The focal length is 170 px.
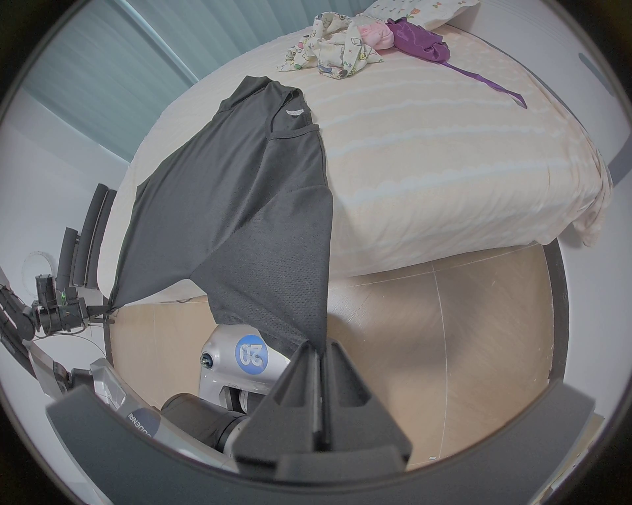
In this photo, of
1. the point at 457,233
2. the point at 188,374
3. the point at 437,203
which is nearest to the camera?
the point at 437,203

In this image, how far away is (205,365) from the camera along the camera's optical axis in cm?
35.7

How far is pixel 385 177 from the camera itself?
0.605 feet

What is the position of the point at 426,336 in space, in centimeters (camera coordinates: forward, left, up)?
(46.5, -36.4, -27.3)

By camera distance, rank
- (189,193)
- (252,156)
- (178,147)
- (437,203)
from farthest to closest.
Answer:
(178,147) > (189,193) > (252,156) > (437,203)

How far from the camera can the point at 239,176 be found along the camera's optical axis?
247 mm

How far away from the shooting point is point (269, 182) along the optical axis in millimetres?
218

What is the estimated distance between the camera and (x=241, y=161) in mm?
259

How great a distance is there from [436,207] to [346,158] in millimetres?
128

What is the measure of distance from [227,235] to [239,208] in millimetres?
42

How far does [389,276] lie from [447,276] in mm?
208

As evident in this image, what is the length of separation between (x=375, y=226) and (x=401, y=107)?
0.21 meters

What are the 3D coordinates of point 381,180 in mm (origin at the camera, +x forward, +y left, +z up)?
(185, -78, 86)

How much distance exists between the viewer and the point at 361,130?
20.9 cm

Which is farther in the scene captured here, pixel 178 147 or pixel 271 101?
pixel 178 147

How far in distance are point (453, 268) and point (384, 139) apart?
0.53m

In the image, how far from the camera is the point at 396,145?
0.19m

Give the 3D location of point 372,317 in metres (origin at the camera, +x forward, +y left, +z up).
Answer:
(0.536, -0.190, -0.216)

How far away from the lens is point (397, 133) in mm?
192

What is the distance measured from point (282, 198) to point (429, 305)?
567 millimetres

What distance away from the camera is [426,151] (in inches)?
6.91

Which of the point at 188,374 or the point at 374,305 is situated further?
the point at 188,374

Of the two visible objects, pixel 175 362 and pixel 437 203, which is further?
pixel 175 362
